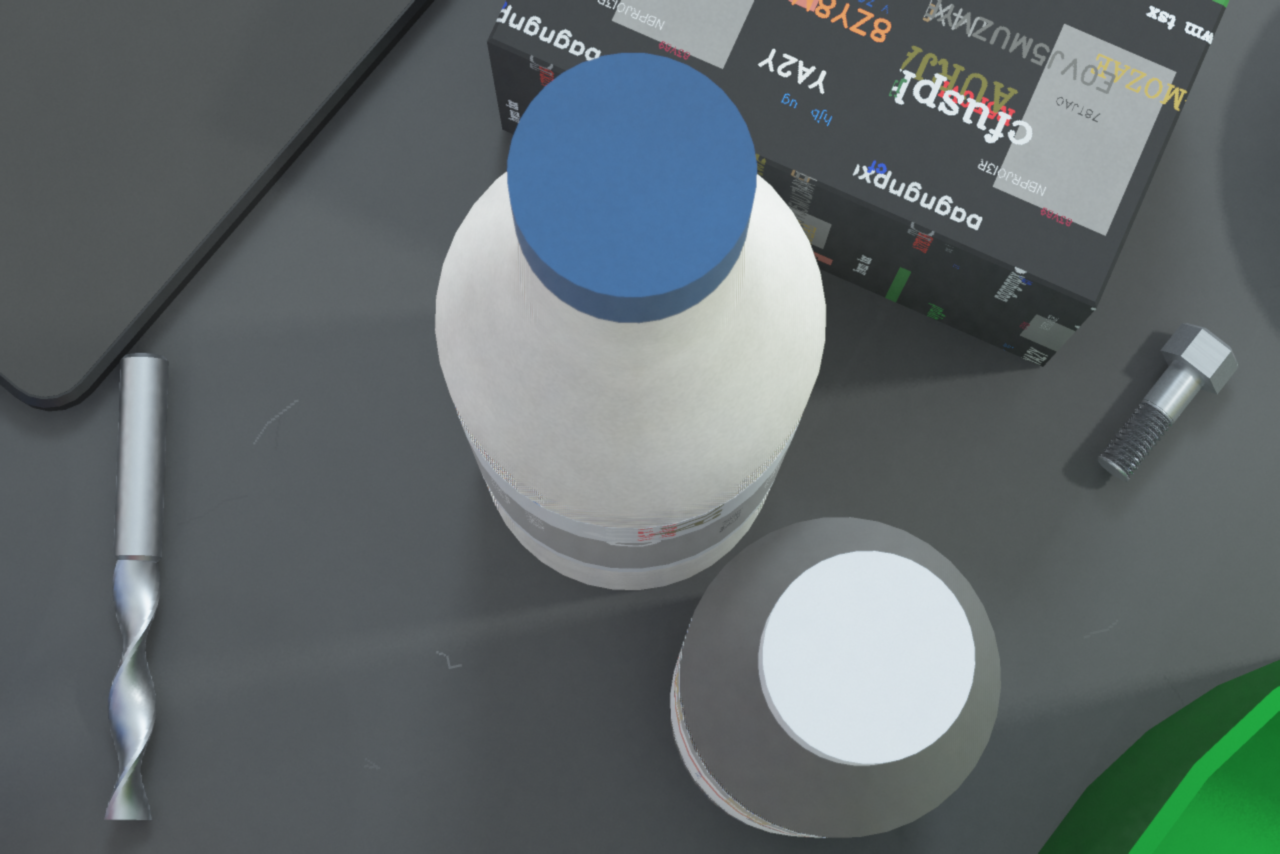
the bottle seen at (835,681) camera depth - 38.4 cm
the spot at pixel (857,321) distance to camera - 55.8 cm
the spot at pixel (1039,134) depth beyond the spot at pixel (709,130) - 17.0 cm
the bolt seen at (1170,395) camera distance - 54.6 cm
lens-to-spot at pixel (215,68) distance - 55.6 cm
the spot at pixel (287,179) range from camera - 56.2 cm
